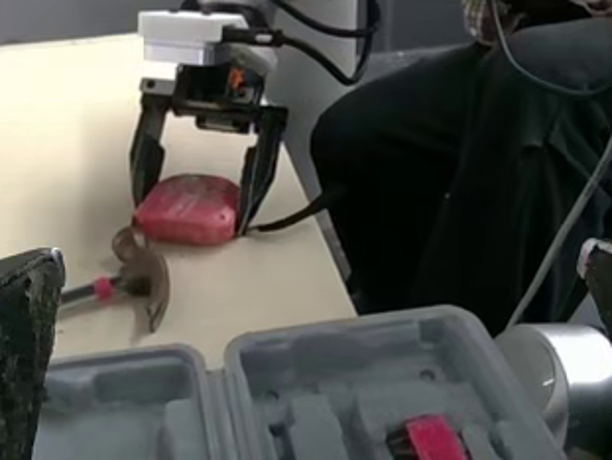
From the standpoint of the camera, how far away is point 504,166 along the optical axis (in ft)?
2.705

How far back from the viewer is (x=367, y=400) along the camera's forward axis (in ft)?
1.041

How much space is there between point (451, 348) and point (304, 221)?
0.448ft

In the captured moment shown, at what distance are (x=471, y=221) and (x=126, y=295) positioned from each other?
20.91 inches

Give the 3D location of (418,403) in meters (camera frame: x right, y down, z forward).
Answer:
(0.044, 0.069, 0.315)

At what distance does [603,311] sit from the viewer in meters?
0.107

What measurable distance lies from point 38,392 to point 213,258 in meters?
0.329

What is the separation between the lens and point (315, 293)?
39.6 cm

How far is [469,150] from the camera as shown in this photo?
84.8 centimetres

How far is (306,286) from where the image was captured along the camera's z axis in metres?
0.402

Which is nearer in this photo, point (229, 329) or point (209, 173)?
point (229, 329)

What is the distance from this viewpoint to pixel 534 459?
0.283 metres

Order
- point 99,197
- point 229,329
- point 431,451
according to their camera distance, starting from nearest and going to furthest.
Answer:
point 431,451, point 229,329, point 99,197

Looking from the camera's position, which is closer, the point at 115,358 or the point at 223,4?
the point at 115,358

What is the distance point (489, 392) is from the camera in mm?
314

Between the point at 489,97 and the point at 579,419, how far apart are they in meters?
0.556

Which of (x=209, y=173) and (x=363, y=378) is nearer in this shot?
(x=363, y=378)

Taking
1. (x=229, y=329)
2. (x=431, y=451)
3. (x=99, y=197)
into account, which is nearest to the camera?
(x=431, y=451)

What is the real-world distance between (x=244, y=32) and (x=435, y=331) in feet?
0.643

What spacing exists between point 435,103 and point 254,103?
49.7 centimetres

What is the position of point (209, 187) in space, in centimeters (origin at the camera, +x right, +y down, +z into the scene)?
(-5.7, -2.5, 45.5)

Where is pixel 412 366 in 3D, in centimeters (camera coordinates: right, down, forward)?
(4.5, 5.7, 33.4)

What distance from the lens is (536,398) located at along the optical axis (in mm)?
347
